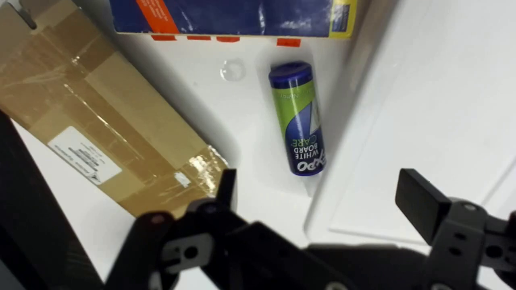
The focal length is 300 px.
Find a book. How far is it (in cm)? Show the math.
Position in the image: (241, 16)
Edges: (113, 19), (354, 19)
Span in the image = 354 - 113 = 241 px
Actual span ~ 24.1 cm
Depth = focal length * actual span / span in the image = 300 * 24.1 / 241 = 30.0 cm
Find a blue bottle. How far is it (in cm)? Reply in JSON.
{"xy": [298, 120], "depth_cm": 36.3}
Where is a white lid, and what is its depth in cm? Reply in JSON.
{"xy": [423, 112], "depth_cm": 26.8}
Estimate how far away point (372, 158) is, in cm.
30.0
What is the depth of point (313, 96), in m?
0.358
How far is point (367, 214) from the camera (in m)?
0.349
